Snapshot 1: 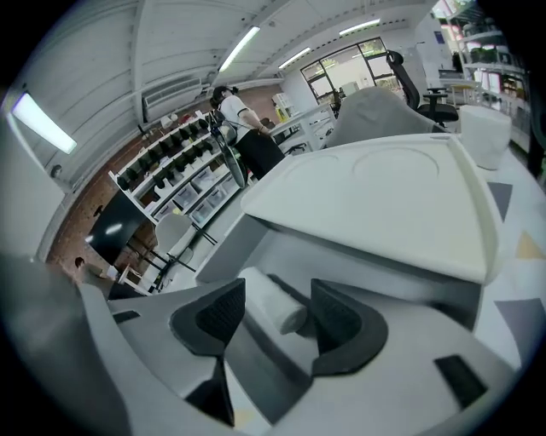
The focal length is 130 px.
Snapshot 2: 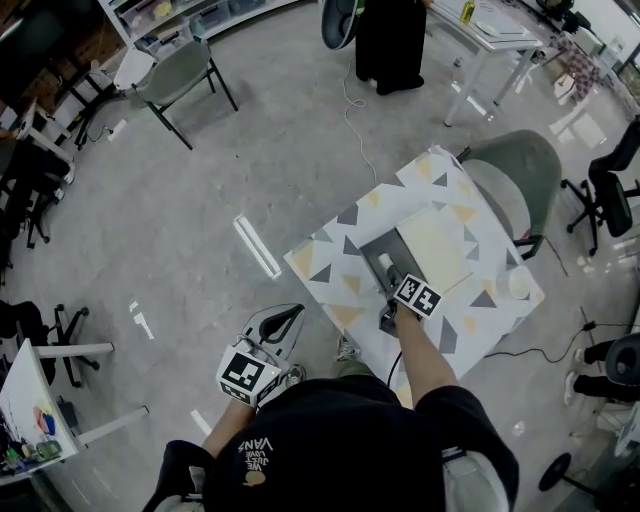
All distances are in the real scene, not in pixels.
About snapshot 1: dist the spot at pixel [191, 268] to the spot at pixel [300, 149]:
3.33 metres
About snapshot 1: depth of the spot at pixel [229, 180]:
2.75 metres
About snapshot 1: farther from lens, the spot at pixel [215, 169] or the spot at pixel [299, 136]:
the spot at pixel [215, 169]
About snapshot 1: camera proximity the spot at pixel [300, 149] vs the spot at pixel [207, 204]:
the spot at pixel [207, 204]
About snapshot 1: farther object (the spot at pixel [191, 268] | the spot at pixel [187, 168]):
the spot at pixel [187, 168]
